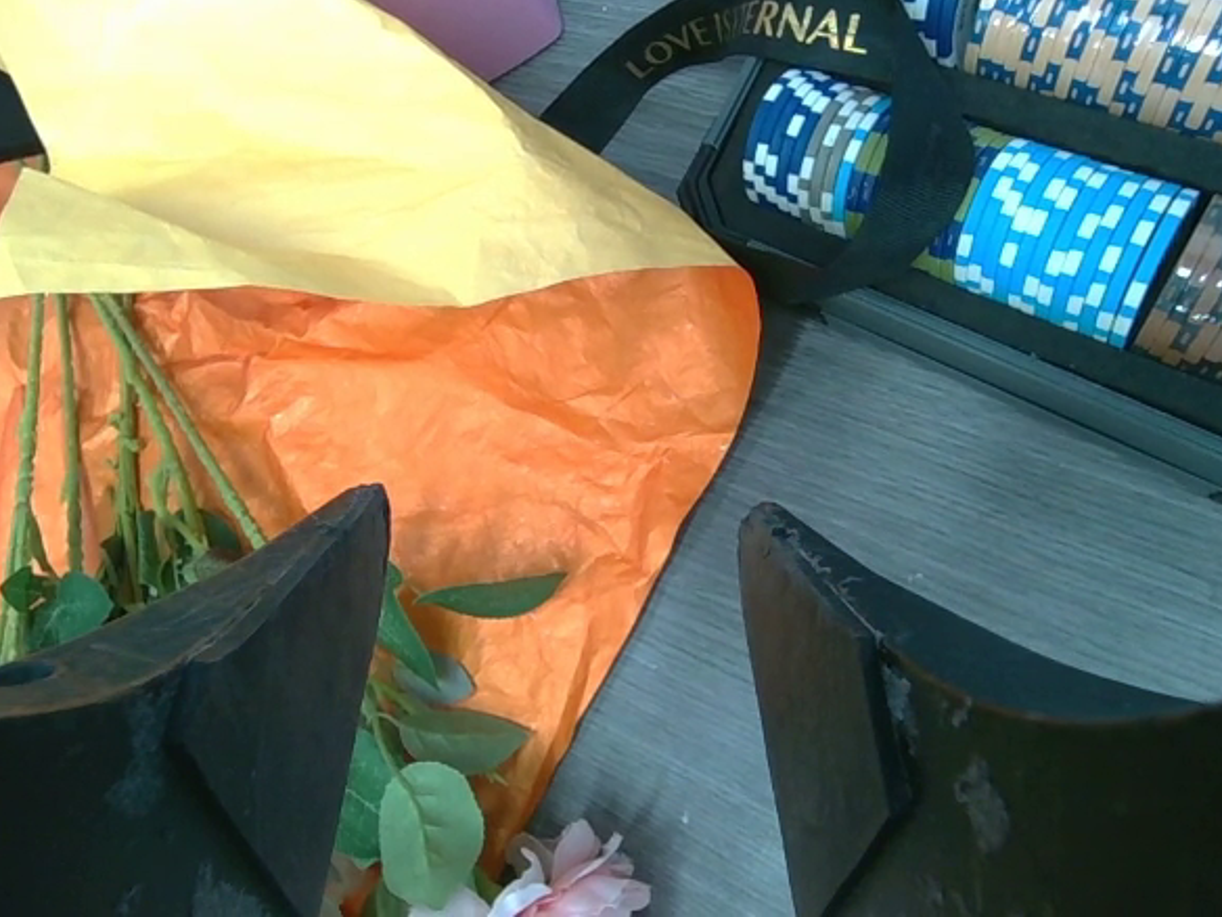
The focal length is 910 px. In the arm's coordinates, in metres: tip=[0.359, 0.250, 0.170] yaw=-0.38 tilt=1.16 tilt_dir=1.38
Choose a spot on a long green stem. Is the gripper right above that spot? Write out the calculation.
Long green stem: pixel (241, 513)
Where the gripper would land: (752, 575)
Gap right in the picture ≈ -0.192 m
Gap up in the picture ≈ 0.026 m
Picture right, in the arm's axes = (cos(yaw), sin(yaw)) = (cos(-0.38), sin(-0.38)) = (0.929, -0.371)
Picture up, in the arm's axes = (-sin(yaw), cos(yaw)) = (0.371, 0.929)
Move = gap right × picture right + gap up × picture up = -0.192 × (0.929, -0.371) + 0.026 × (0.371, 0.929) = (-0.169, 0.095) m
Target = tip + move = (0.359, 0.250) + (-0.169, 0.095) = (0.190, 0.345) m
Distance to move = √((-0.169)² + 0.095²) = 0.194 m
Lined up (within 0.02 m)? 0.194 ≥ 0.02, so no
